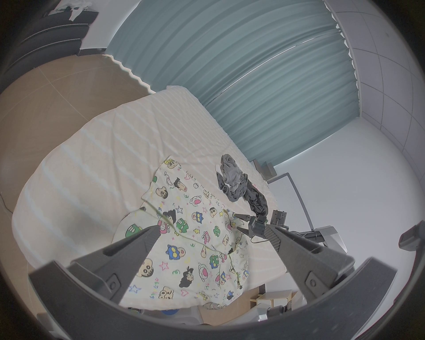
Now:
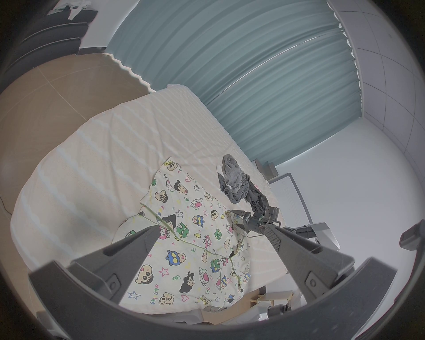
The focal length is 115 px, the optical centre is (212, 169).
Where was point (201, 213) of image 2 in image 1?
[200, 209]
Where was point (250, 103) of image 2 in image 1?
[248, 104]
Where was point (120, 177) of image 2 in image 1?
[122, 173]
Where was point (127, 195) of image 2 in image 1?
[129, 190]
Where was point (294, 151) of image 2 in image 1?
[292, 151]
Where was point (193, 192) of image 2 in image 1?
[192, 189]
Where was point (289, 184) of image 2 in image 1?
[287, 184]
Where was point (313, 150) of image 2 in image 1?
[311, 150]
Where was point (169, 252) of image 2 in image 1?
[168, 246]
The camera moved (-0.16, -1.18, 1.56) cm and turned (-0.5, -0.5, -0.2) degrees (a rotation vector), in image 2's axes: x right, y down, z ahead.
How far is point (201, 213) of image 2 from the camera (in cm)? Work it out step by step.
Match in image 1: (200, 209)
Lens distortion: small
Corrected for the turn = (200, 209) rotated by (0.5, 0.5, 0.2) degrees = (201, 208)
Shift in y = 208 - 213 = -5 px, too small to triangulate
Depth by eye ≈ 42.3 cm
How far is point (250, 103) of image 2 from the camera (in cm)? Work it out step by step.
Match in image 1: (248, 104)
Lens distortion: too large to triangulate
Depth by eye ≈ 132.3 cm
